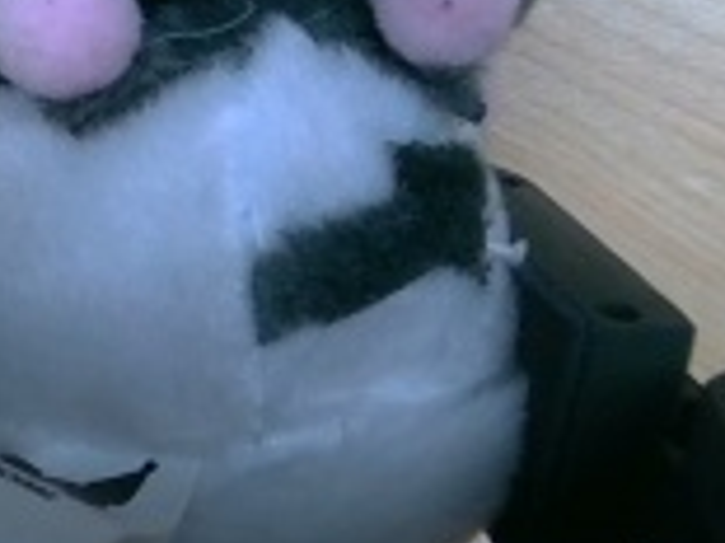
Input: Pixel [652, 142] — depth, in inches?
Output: 5.7
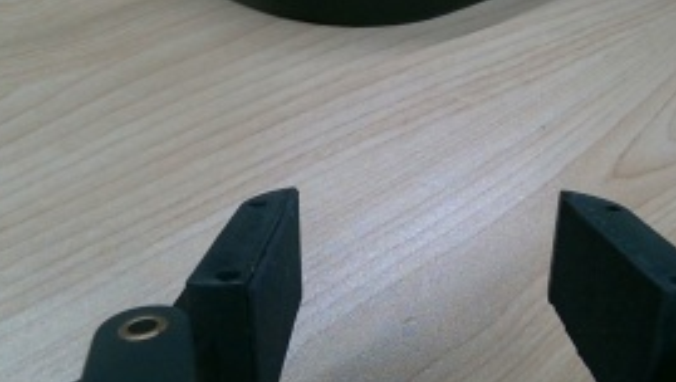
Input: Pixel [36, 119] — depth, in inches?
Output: 6.7
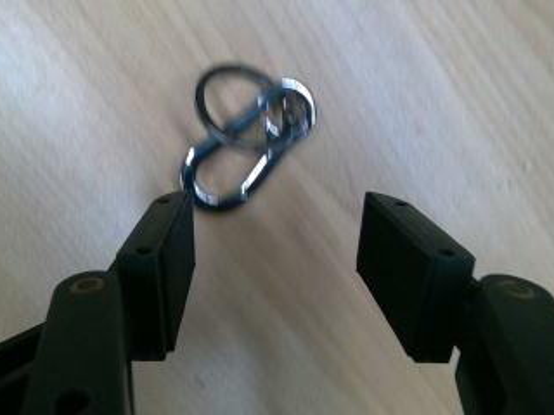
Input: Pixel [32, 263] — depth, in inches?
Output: 4.5
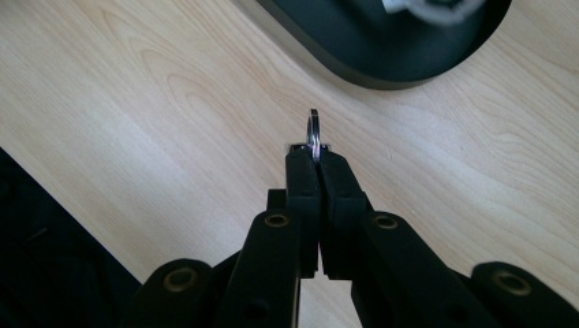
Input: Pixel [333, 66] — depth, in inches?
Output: 8.7
